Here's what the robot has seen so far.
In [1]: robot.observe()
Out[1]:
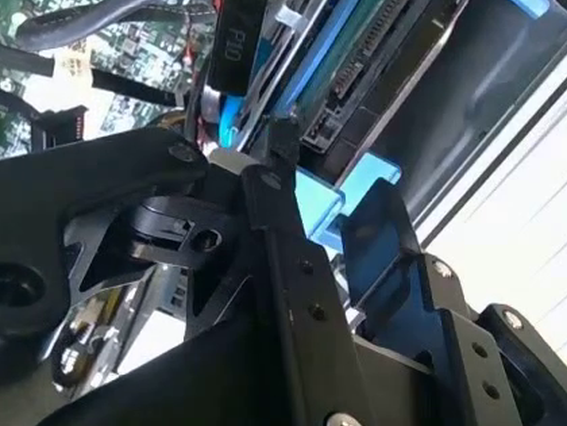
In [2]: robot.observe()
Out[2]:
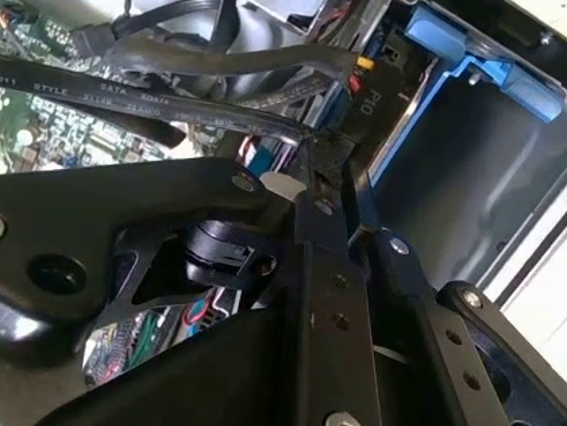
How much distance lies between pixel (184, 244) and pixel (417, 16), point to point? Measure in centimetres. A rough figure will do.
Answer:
approximately 9 cm
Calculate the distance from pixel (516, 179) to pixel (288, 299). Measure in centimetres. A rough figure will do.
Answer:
approximately 12 cm
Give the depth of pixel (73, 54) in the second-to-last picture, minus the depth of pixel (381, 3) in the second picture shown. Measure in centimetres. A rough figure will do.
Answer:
4 cm
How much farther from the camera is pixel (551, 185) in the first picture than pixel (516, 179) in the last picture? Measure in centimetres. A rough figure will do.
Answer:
19 cm
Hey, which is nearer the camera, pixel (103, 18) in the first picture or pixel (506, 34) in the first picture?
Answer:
pixel (103, 18) in the first picture
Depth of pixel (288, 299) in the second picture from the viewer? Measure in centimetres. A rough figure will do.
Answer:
approximately 9 cm
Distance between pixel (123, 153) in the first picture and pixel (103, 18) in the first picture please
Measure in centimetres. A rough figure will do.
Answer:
approximately 4 cm
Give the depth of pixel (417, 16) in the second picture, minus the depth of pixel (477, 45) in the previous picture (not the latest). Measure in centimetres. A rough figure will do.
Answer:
-8 cm
